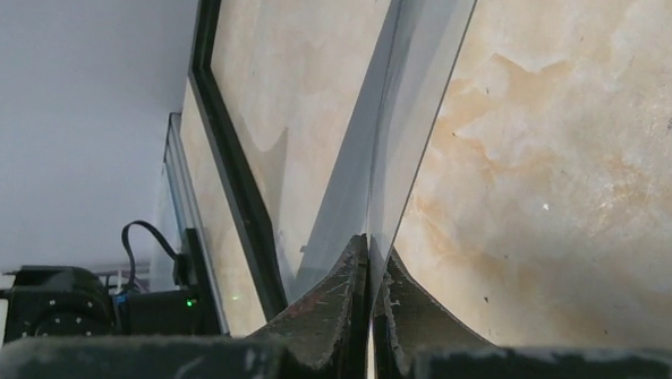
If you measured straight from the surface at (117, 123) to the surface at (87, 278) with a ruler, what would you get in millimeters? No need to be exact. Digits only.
282
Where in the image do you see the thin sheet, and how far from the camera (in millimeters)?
(419, 51), 175 mm
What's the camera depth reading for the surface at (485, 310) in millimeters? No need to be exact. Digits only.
145
